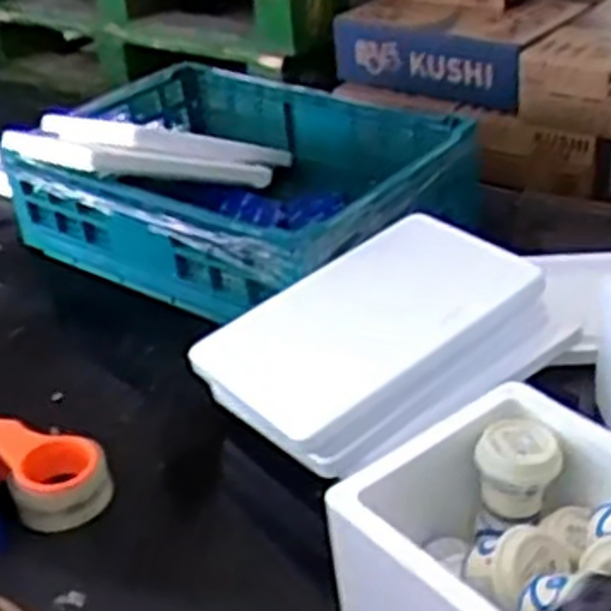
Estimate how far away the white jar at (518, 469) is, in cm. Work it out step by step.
Endpoints: (518, 417), (518, 521)
Physical size ≈ 9.0 cm
Apparent size = 521 − 417 = 104 px
Focal length ≈ 990 px
Distance = focal length × physical size ÷ apparent size = 990 × 9.0 ÷ 104 = 85.7 cm
